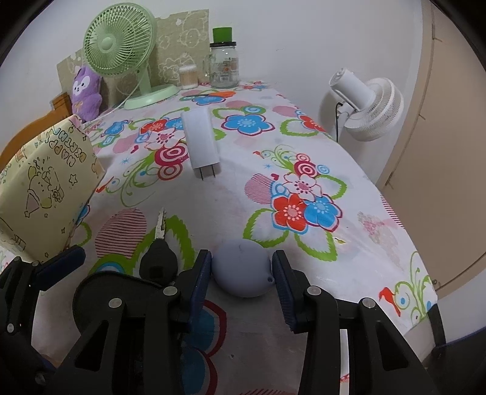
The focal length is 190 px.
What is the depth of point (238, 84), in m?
0.471
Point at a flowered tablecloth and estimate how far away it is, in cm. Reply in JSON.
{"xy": [304, 158], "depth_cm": 21.0}
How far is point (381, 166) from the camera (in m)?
0.966
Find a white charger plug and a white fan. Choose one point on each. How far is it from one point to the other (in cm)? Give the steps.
White charger plug: pixel (202, 143), depth ≈ 16.4 cm
White fan: pixel (364, 103), depth ≈ 46.3 cm
Difference across the image ≈ 54.8 cm
Depth difference = 46.3 - 16.4 = 29.9 cm
Distance = √(difference across the image² + depth difference²) = √(54.8² + 29.9²) = 62.4 cm
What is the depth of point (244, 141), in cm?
23.5
